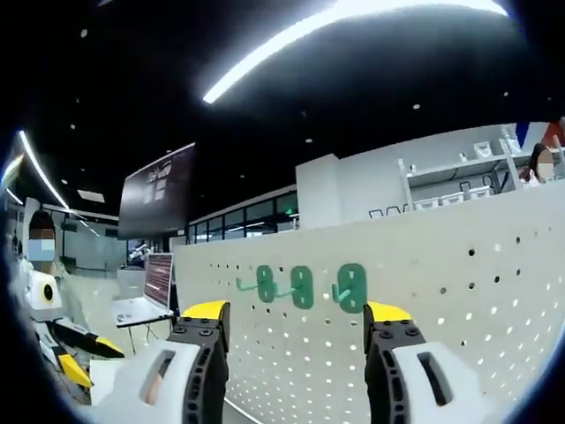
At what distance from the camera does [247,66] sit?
3.777 ft

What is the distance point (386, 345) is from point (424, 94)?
263.9cm

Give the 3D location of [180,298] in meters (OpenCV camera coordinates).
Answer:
(-0.280, 0.201, 0.372)

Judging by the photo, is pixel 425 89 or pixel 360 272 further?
pixel 425 89

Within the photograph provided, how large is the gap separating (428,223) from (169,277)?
2.585ft

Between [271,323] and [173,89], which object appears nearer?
[271,323]

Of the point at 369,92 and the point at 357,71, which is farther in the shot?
the point at 369,92

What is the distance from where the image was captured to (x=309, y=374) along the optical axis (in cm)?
15.4

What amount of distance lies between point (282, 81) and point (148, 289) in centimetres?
209.8

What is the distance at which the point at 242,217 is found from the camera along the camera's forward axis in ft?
15.571

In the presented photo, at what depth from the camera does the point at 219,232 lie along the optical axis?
519.0cm

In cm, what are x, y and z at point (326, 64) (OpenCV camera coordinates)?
(32.9, -151.5, 137.6)

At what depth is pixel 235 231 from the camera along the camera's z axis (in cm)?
485.2

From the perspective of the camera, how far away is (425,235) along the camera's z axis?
0.115 metres

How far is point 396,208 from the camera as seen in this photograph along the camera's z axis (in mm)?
2291

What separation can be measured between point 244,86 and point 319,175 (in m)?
1.765

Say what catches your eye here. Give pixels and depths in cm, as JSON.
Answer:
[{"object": "plate", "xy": [424, 327], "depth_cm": 10.2}]

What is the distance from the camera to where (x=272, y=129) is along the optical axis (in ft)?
7.722
